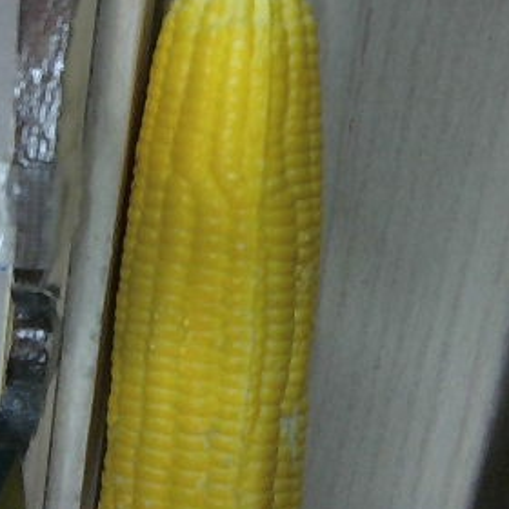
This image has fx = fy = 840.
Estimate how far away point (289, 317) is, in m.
0.17
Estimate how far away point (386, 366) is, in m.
0.23
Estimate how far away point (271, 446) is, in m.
0.17
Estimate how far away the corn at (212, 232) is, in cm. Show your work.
Physical size ≈ 3.8 cm
Opposite edges: (127, 226), (318, 241)
Size in pixels = √((318 - 127)² + (241 - 226)²) = 192 px
Depth = focal length · physical size / size in pixels = 840 · 3.8 / 192 = 16.6 cm
